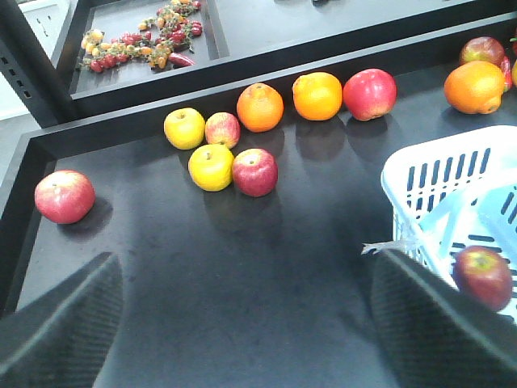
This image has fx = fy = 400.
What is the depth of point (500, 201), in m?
0.546
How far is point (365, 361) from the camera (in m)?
0.476
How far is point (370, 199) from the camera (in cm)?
63.6
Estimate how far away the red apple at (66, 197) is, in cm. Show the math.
Real span ≈ 9.0 cm
Endpoints: (46, 177), (84, 215)
Span in the image = √((84 − 46)² + (215 − 177)²) = 54 px
Distance = focal length × real span ÷ span in the image = 400 × 9.0 ÷ 54 = 66.7 cm
